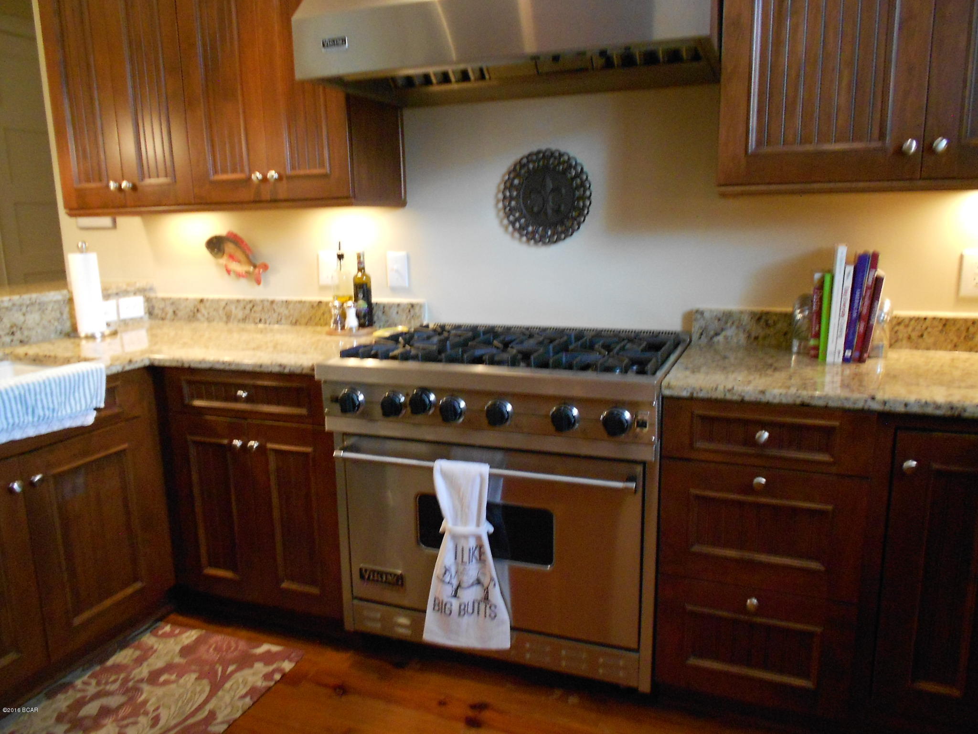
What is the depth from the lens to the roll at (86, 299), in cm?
260.8
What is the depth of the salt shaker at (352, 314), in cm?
263.7
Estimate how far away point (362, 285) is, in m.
2.641
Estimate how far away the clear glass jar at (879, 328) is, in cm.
200.3
